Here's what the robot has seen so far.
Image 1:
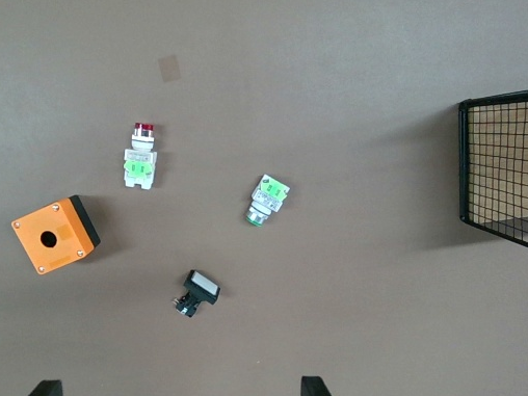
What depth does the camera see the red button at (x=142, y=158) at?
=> Approx. 51.4 centimetres
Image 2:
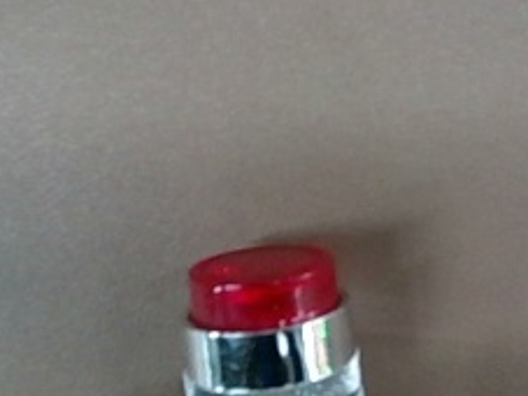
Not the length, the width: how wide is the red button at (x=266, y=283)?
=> Approx. 2.2 centimetres
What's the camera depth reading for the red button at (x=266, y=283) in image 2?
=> Approx. 13.5 centimetres
